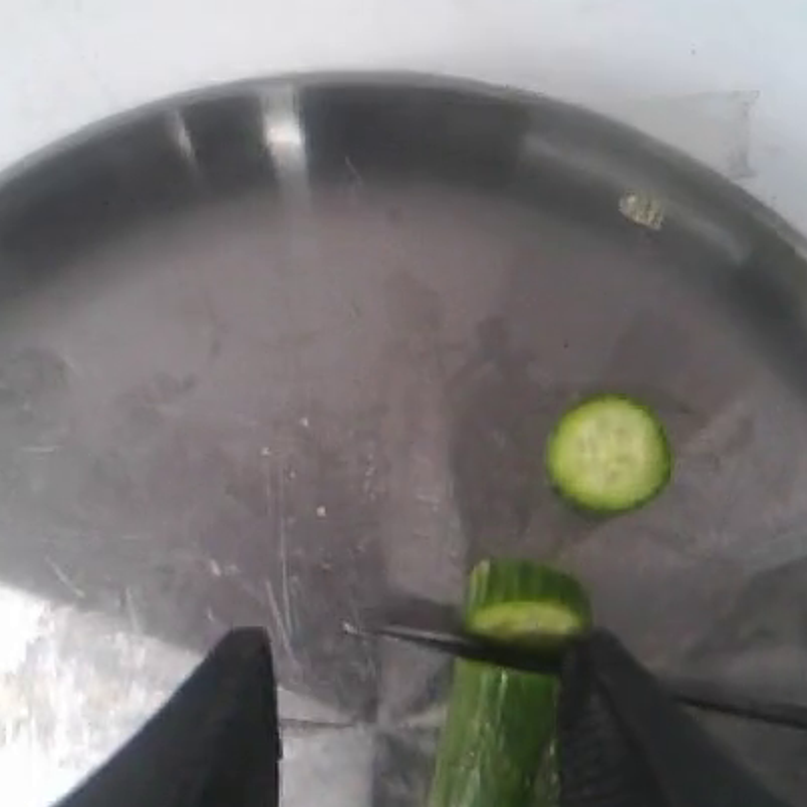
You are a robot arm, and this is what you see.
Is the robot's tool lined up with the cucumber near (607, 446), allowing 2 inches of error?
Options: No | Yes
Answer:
Yes
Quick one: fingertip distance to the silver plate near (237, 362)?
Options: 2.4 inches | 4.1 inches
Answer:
4.1 inches
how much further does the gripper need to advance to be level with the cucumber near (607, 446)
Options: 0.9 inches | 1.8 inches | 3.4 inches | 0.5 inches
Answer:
3.4 inches
